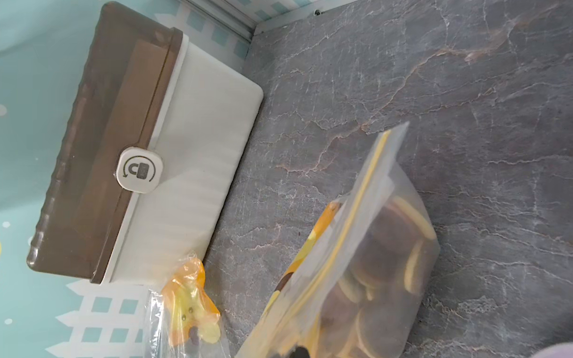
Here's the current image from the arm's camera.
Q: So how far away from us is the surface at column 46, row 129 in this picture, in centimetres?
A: 50.7 centimetres
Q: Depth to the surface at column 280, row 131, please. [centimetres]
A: 42.2 centimetres
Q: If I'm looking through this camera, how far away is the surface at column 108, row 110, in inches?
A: 14.4 inches
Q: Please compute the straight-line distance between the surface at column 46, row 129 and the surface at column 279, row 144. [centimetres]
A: 38.6 centimetres
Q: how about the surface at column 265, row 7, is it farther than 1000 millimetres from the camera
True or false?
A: false
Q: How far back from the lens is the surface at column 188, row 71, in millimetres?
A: 398 millimetres
